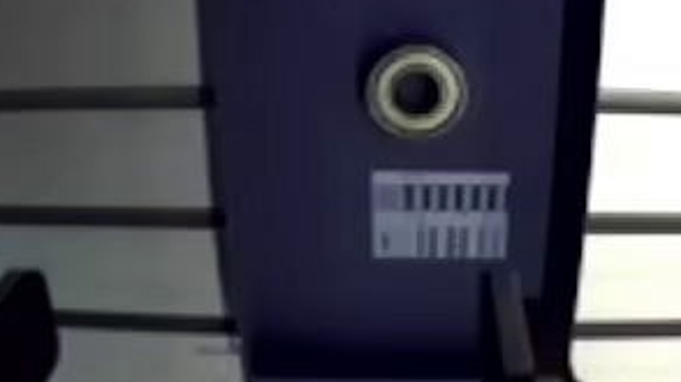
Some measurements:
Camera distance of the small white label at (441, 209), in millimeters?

330 mm

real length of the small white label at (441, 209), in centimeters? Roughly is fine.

5 cm

